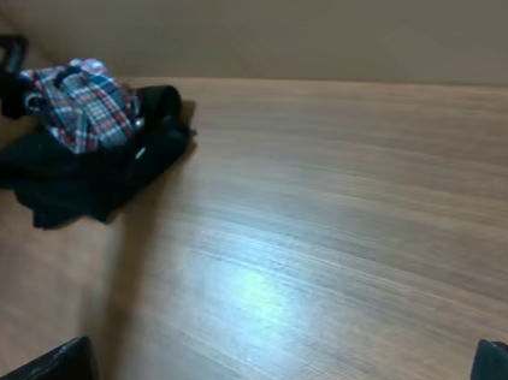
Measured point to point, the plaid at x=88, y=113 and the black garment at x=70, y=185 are 12 centimetres apart.
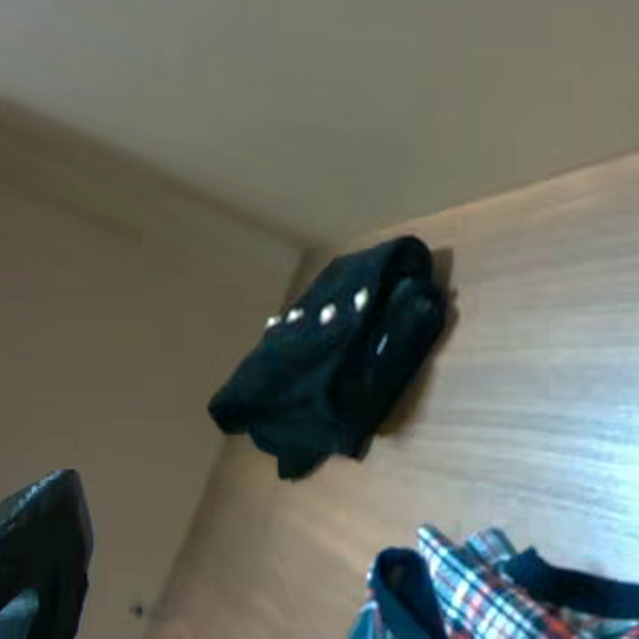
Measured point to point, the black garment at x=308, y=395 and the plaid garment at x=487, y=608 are 40 centimetres apart.
